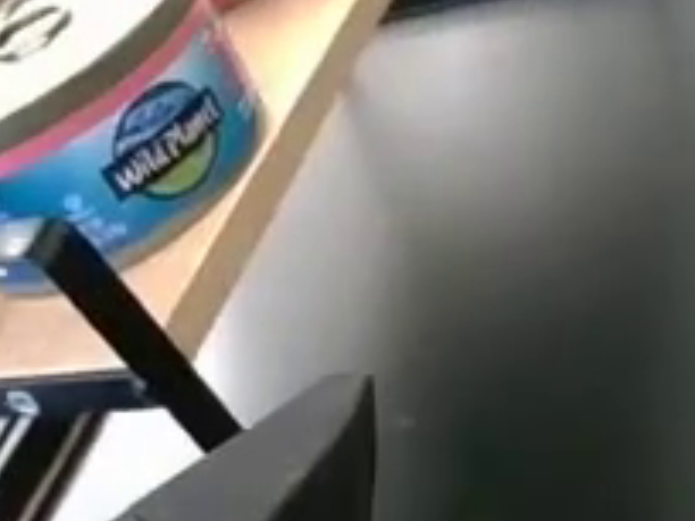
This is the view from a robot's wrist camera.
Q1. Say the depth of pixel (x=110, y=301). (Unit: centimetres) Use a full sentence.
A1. Pixel (x=110, y=301) is at a depth of 20.7 cm.

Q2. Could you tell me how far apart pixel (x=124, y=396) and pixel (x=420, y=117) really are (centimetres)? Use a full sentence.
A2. Taking depth into account, pixel (x=124, y=396) and pixel (x=420, y=117) are 34.2 cm apart.

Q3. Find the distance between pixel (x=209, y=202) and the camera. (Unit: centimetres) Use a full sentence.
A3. From the viewpoint of this photo, pixel (x=209, y=202) is 25.3 cm away.

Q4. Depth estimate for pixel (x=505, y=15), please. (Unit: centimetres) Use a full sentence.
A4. Looking through the camera, pixel (x=505, y=15) is about 57.4 cm away.

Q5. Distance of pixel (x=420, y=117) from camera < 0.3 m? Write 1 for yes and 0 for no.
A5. 0

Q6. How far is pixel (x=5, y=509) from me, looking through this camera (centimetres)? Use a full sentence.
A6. Pixel (x=5, y=509) has a depth from the camera of 44.8 cm.

